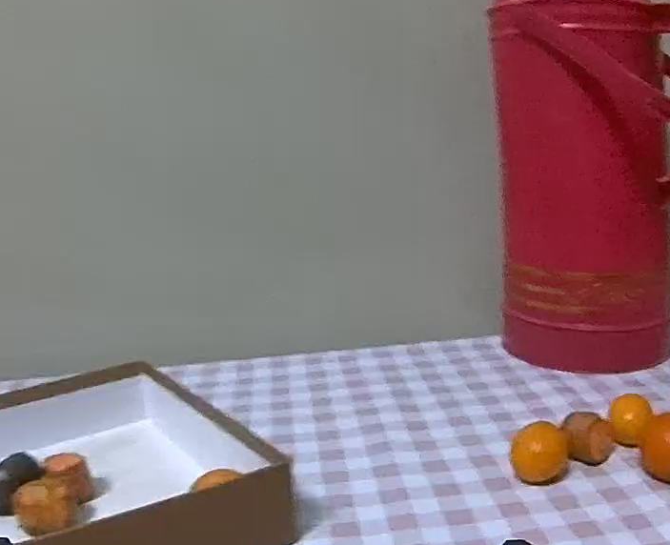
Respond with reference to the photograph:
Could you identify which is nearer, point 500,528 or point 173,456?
point 500,528

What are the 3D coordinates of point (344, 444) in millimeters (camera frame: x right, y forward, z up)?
(7, 444, -109)

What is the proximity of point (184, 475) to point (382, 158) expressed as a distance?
1.165 feet

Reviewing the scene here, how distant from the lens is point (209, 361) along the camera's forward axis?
66.9 centimetres

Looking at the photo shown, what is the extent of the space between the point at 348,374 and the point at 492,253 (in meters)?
0.197

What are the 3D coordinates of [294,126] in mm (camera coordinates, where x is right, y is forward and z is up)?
(-34, 638, 133)

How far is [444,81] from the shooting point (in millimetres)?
639

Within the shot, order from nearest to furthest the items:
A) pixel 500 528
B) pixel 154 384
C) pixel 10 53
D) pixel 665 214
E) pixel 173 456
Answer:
pixel 500 528, pixel 173 456, pixel 154 384, pixel 665 214, pixel 10 53

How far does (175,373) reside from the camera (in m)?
0.606

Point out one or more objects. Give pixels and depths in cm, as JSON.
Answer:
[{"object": "dark fruit", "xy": [5, 480], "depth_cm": 35.4}, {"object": "tall red thermos flask", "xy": [591, 144], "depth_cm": 50.5}]

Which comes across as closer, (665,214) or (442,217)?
(665,214)

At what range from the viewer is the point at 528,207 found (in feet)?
1.809

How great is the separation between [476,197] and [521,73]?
15.8cm

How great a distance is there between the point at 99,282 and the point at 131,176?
10.5 centimetres

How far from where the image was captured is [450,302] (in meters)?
0.675

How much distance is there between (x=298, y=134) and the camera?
2.097 feet

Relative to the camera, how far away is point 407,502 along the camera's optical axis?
36.7 centimetres

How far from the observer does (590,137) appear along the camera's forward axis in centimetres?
50.4
